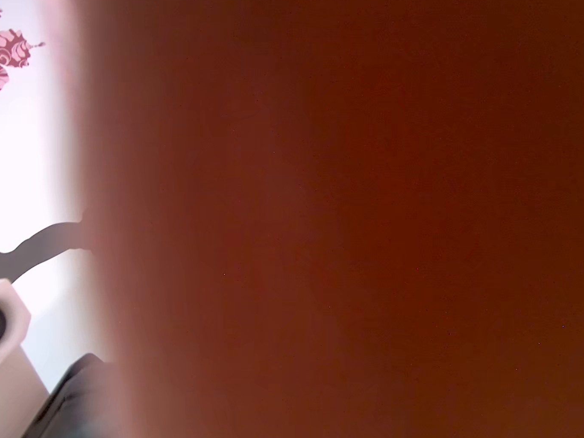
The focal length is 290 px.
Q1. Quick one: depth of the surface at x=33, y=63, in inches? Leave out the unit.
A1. 20.9

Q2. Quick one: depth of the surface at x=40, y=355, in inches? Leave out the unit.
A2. 21.3

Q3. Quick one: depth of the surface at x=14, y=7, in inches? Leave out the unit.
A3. 20.3

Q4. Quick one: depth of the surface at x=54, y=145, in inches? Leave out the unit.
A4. 21.7

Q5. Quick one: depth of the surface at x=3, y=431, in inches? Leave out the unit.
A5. 6.0

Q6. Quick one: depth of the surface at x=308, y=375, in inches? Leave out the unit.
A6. 3.3

